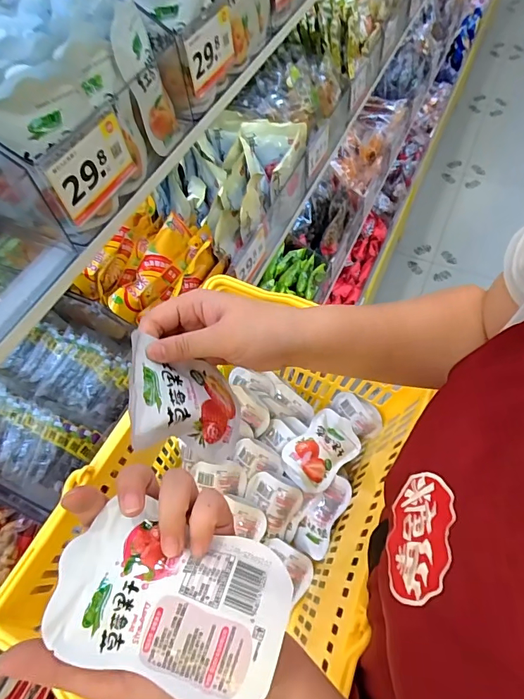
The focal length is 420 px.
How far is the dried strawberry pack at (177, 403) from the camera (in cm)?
32.5
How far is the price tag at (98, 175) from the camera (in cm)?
38.1
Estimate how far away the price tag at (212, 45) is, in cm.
47.1
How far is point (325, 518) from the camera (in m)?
0.581
